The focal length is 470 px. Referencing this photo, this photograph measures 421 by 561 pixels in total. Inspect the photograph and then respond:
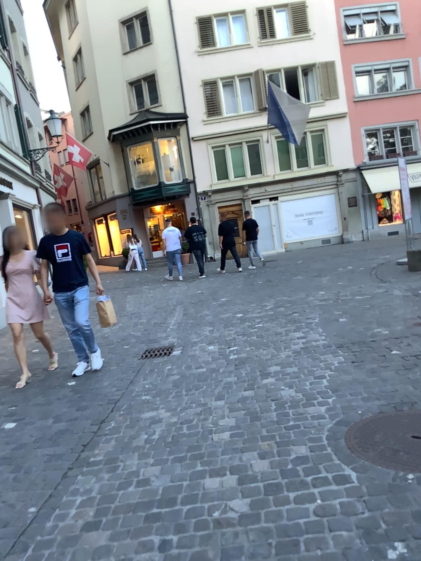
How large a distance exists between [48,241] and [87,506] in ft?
9.70

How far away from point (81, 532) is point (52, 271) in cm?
299

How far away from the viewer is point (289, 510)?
201 cm

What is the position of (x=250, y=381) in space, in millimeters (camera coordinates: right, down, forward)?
(329, 870, 3791)

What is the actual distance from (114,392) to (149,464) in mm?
1487

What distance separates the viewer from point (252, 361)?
4320mm

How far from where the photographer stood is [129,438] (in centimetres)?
307

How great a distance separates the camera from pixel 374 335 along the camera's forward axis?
4.43 meters

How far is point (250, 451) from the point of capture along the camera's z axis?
260cm

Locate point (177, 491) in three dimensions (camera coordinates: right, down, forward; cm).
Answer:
(-16, 108, 233)

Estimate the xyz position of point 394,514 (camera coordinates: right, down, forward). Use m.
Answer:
(0.74, 0.97, 1.87)

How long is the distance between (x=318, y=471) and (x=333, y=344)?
221 cm

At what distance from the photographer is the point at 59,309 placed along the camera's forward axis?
4.80m

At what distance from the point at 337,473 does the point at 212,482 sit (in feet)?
2.03

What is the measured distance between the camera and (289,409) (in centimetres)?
306

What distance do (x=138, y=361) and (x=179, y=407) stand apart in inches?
63.2

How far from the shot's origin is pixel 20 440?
3.27 meters

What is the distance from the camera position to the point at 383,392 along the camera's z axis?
10.3 ft
